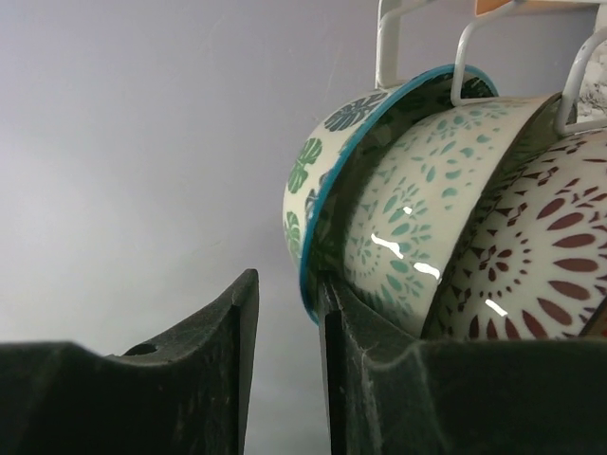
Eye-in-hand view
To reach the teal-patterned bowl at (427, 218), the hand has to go right.
